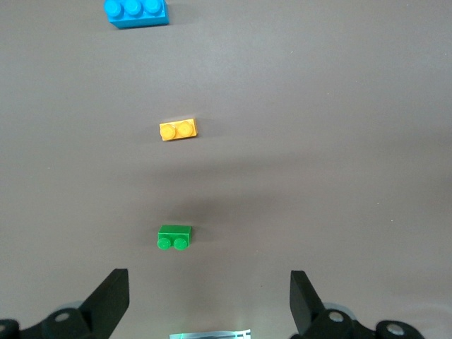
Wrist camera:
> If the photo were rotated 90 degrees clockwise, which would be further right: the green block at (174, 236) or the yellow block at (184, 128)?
The yellow block
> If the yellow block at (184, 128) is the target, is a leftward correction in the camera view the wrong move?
No
